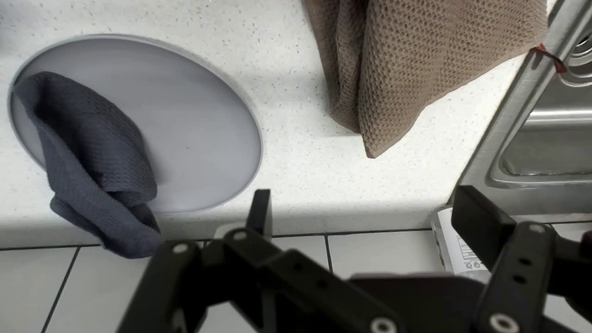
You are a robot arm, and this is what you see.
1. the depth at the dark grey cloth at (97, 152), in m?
Approximately 0.349 meters.
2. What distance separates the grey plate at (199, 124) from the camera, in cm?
It's 38.6 centimeters away.
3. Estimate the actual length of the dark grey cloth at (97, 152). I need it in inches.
Roughly 8.6 inches.
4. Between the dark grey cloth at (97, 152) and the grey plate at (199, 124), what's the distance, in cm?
Straight line: 10.6 centimeters.
